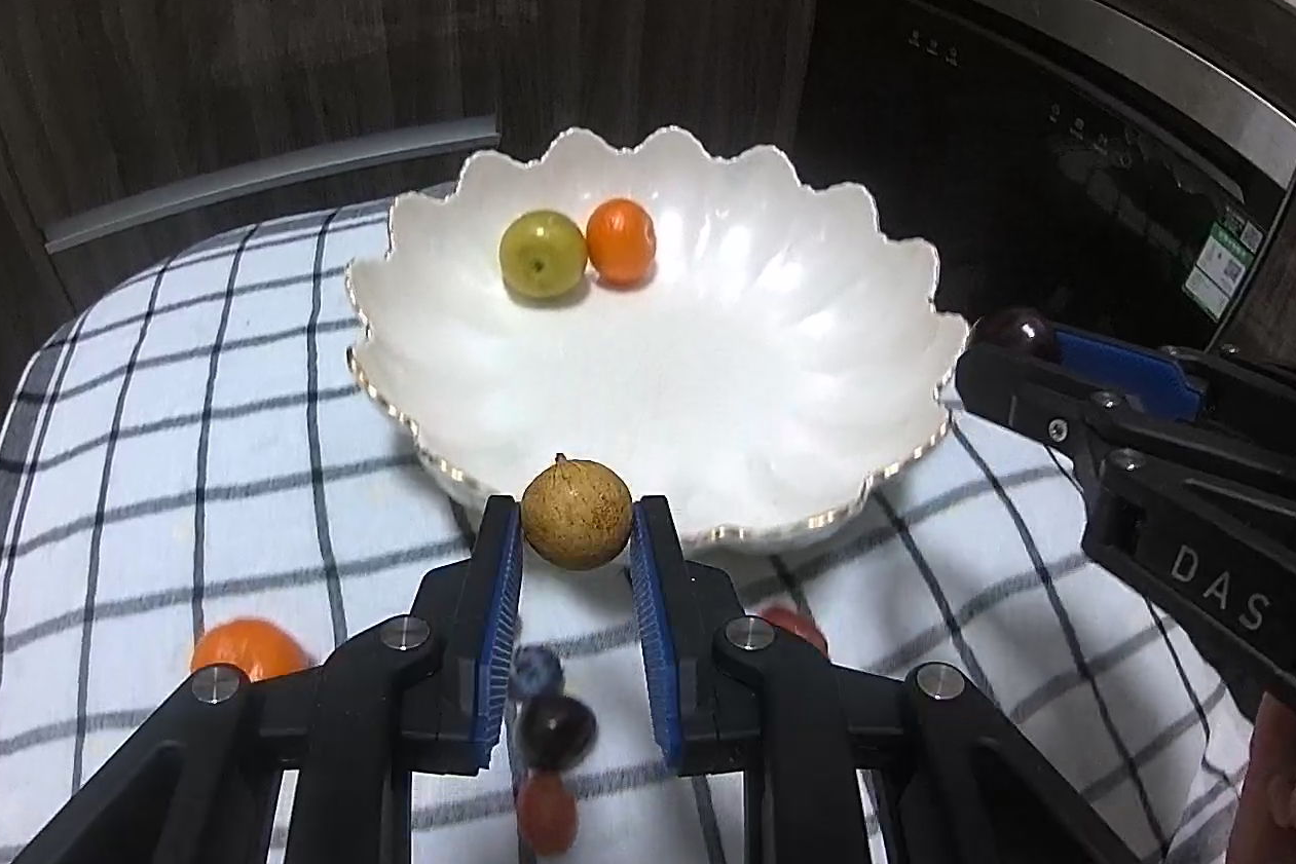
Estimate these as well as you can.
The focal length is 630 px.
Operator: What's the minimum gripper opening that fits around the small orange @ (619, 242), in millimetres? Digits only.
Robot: 39
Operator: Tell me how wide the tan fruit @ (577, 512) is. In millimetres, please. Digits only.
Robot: 21
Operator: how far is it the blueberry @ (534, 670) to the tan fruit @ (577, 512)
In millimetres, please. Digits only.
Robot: 117
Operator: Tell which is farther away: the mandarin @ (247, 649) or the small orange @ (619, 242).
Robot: small orange
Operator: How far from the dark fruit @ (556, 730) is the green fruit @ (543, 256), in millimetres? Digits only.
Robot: 228
